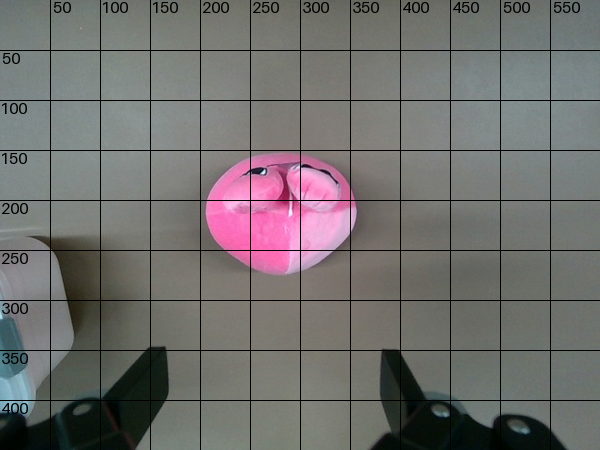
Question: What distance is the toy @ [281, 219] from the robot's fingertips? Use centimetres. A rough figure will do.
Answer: 22 cm

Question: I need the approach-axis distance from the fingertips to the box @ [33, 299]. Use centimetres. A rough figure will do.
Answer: 28 cm

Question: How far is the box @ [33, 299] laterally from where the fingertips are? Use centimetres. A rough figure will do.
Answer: Left by 32 cm

